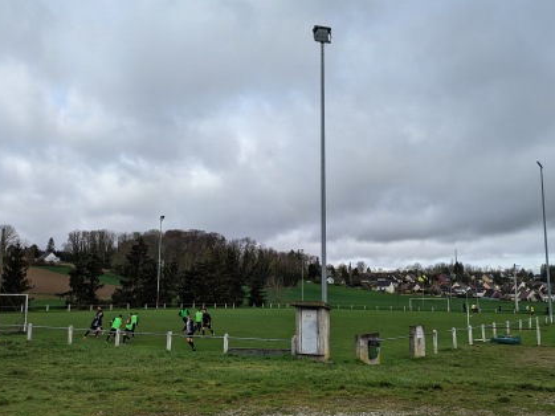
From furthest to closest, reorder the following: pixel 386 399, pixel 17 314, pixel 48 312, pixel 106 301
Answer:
pixel 106 301 → pixel 48 312 → pixel 17 314 → pixel 386 399

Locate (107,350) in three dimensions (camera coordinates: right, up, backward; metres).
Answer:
(-6.06, -5.09, -21.03)

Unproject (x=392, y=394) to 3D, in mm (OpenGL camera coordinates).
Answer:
(2332, -3783, -12191)

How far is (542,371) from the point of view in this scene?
59.3 ft

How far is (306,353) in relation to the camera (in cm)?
1814

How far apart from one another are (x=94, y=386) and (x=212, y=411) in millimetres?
4093

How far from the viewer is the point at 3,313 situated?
52.5 metres

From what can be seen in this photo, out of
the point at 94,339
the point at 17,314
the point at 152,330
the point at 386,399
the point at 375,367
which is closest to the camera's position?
the point at 386,399

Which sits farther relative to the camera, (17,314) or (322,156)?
(17,314)

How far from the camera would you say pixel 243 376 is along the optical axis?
46.9 feet

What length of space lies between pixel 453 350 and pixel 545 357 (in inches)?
131

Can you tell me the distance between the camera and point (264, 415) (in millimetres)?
9731

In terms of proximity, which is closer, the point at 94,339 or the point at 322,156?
the point at 322,156

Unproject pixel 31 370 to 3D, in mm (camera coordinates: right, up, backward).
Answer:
(-6643, -4380, -15812)

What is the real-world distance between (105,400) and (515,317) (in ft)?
196

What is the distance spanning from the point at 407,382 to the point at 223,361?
255 inches

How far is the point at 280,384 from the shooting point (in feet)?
43.2

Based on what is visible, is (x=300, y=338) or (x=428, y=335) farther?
(x=428, y=335)

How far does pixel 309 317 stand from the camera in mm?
18210

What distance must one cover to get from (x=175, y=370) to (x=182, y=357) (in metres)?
3.31

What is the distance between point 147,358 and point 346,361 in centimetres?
626

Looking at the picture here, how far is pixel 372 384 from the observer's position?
13295 mm

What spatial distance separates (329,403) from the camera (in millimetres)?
11004
